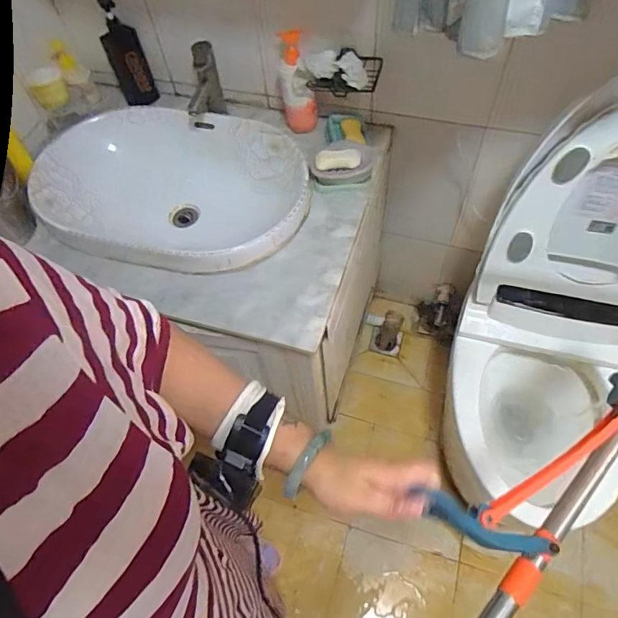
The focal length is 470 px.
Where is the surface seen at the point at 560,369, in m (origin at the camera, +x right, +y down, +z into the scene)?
(0.619, 0.149, 1.156)

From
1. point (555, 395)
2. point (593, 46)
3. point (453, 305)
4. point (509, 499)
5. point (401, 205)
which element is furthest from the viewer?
point (453, 305)

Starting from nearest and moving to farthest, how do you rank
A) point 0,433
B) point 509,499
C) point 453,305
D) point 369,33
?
point 0,433 → point 509,499 → point 369,33 → point 453,305

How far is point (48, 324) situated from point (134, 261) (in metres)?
0.61

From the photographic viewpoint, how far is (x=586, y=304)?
1014 millimetres

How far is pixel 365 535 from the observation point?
1.33 meters

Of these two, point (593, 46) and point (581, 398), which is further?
point (581, 398)

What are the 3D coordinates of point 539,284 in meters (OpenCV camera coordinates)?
(0.495, -0.052, 1.012)

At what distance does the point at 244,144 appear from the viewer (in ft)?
3.47

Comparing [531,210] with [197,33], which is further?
[197,33]

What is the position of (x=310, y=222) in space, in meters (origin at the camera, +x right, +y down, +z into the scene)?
(0.004, -0.173, 0.943)

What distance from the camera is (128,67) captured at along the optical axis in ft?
3.69

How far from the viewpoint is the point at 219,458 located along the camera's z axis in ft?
1.51

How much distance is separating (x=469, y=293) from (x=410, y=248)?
0.35m

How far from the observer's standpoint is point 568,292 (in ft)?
3.30

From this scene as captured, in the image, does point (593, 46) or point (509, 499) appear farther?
point (593, 46)

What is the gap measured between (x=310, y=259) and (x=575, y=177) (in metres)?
0.49

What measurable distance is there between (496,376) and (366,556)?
60.5 centimetres

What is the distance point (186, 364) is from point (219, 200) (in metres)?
0.71

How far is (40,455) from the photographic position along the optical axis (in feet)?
0.86

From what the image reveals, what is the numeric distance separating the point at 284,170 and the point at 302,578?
102.7cm

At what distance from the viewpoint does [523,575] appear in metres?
0.44

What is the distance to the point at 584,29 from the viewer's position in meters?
0.76
